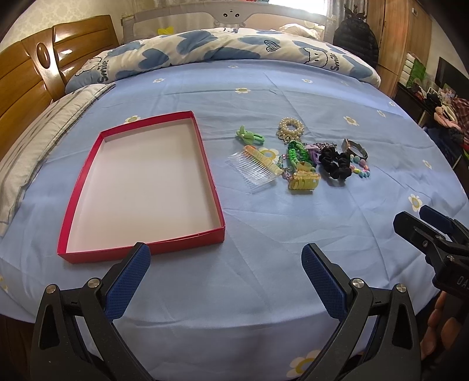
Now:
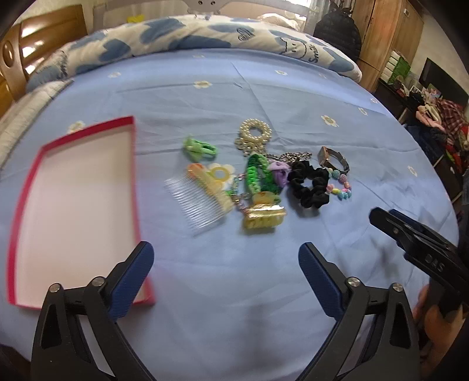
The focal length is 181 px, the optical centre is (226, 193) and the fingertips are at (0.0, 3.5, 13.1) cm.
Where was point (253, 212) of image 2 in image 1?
[296, 175]
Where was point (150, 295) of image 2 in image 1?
[224, 227]
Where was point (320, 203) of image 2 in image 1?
[345, 174]
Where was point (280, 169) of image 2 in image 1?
[314, 149]
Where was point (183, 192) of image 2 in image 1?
[242, 165]
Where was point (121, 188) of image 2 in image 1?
[189, 162]
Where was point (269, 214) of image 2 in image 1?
[308, 177]
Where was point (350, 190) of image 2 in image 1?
[368, 171]
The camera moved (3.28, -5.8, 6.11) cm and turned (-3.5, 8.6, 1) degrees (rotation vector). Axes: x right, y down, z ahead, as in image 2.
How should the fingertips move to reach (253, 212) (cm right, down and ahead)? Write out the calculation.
Same point in image 1: (296, 175)
Lens distortion: small
Corrected for the turn = (296, 175) rotated by (3.5, -8.6, -1) degrees = (266, 164)
Disparity in y = 164 − 212 = -48 px
Pixels from centre = 164 − 193 = -29 px
Depth = (focal length × move down − pixels from centre × move ahead) / disparity = (181 × (-5.8) − (-29) × 6.11) / (-48) = (-1049.8 − (-177.19)) / (-48) = -872.61 / (-48) = 18.2 cm
Right of the camera = (x − centre x) × depth / focal length = (253 − 226) × 18.2 / 181 = 2.7 cm
Down from the camera = (y − centre y) × depth / focal length = (212 − 193) × 18.2 / 181 = 1.9 cm
From the fingertips = (right, down, depth) − fingertips = (2.7, 1.9, 18.2) − (0.0, 3.5, 13.1) = (2.7, -1.6, 5.1) cm
If I closed now, would that point be between the fingertips? no
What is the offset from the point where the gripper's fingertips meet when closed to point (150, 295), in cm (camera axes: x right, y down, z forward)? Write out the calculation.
Same point in image 1: (224, 227)
Lens distortion: too large to triangulate
Depth ≈ 11.8 cm
Right of the camera ≈ -6.0 cm
Down from the camera ≈ 8.1 cm
From the fingertips = (right, down, depth) − fingertips = (-6.0, 8.1, 11.8) − (0.0, 3.5, 13.1) = (-6.0, 4.6, -1.3) cm
If I closed now, would that point be between the fingertips? no
